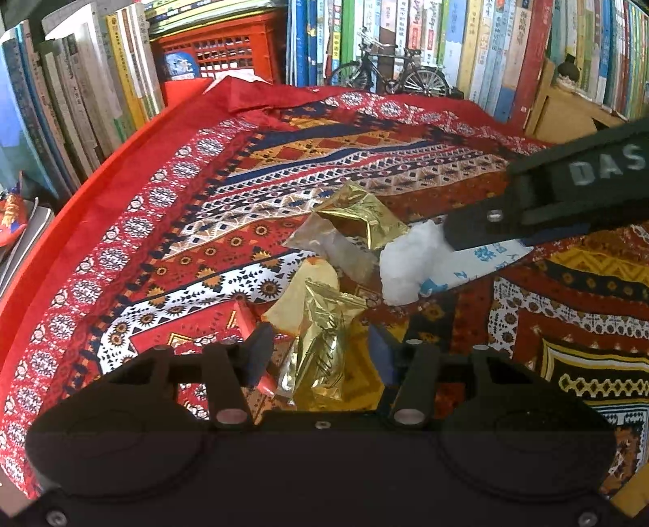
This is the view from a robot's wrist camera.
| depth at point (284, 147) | 31.8 centimeters |
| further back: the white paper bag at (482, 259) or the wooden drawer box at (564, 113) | The wooden drawer box |
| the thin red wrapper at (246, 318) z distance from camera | 19.2 centimeters |
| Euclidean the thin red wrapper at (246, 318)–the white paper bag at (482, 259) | 18.2 centimeters |
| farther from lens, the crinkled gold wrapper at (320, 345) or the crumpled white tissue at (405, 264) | The crumpled white tissue |
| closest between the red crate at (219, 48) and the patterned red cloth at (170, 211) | The patterned red cloth |
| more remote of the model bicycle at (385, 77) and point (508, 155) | The model bicycle at (385, 77) |
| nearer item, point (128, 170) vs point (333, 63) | Point (128, 170) |
